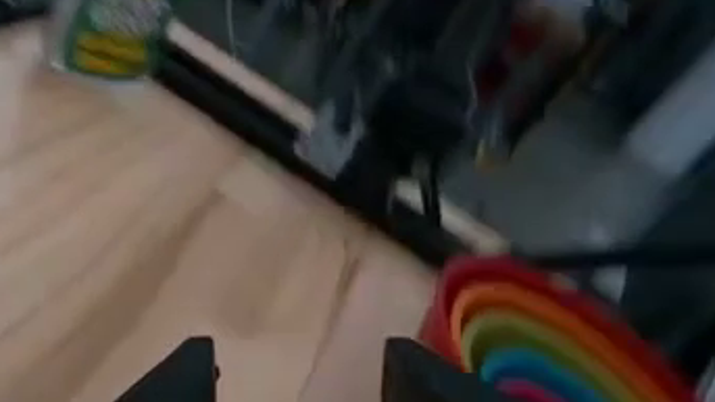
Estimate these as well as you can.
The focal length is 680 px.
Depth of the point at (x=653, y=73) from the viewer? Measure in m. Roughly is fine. 4.66 m
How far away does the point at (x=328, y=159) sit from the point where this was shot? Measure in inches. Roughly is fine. 29 in
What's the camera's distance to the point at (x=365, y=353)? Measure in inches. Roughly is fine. 21 in
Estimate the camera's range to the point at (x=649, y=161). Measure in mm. 4843 mm
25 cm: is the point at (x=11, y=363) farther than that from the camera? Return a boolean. true
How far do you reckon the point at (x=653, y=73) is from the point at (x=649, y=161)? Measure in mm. 574 mm
